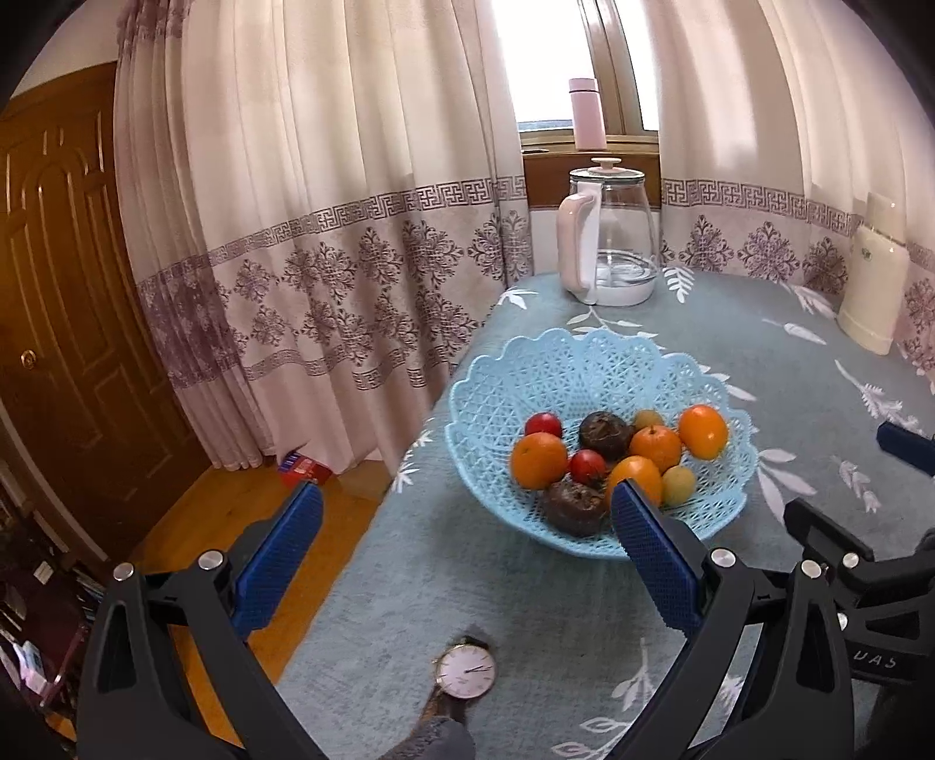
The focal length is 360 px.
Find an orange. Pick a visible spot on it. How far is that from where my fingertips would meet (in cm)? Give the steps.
Where the fingertips would meet: pixel (463, 477), depth ≈ 13.1 cm
Orange: pixel (540, 455), depth ≈ 22.3 cm
Forward = object depth - fingertip depth = 22.3 - 13.1 = 9.2 cm
Right of the fingertips ≈ 4.9 cm
Down from the fingertips ≈ 1.1 cm
Straight-line distance = √(forward² + right² + down²) = √(9.2² + 4.9² + 1.1²) = 10.5 cm
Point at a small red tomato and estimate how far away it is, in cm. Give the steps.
Location: (540, 423)
Edge pixels: (526, 422), (561, 425)
Apparent size = √((561 - 526)² + (425 - 422)²) = 35 px
True size ≈ 2.7 cm
Depth = focal length · true size / apparent size = 360 · 2.7 / 35 = 27.8 cm
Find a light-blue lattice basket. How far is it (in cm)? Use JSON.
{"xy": [560, 373], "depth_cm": 30.4}
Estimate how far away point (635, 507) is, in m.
0.091
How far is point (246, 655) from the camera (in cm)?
4.0
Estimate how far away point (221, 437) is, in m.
1.230
